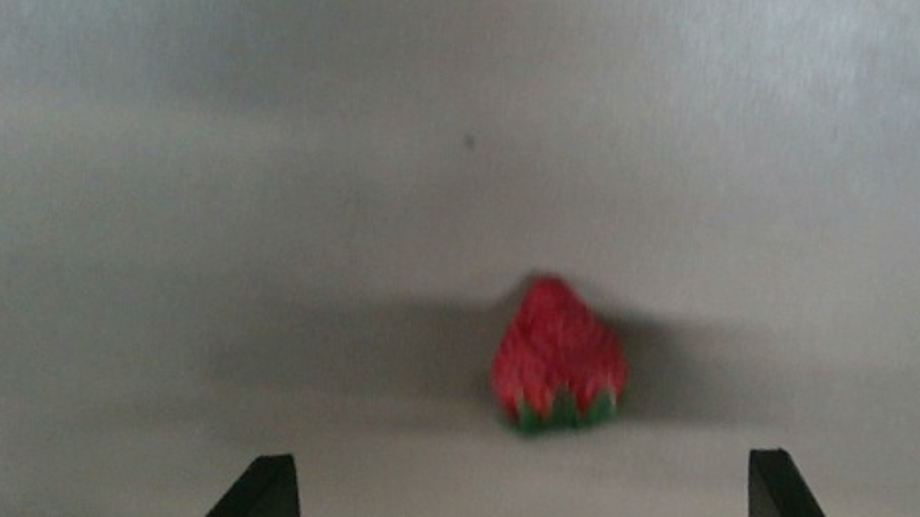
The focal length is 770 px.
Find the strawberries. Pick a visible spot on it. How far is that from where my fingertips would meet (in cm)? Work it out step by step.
Where the fingertips would meet: pixel (525, 466), depth ≈ 16.4 cm
Strawberries: pixel (559, 358), depth ≈ 18.1 cm
Forward = object depth - fingertip depth = 18.1 - 16.4 = 1.7 cm
Right of the fingertips ≈ 0.7 cm
Down from the fingertips ≈ -2.0 cm
Straight-line distance = √(forward² + right² + down²) = √(1.7² + 0.7² + (-2.0)²) = 2.7 cm
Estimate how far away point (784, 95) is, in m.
0.18
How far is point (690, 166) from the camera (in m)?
0.18
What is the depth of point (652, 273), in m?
0.19
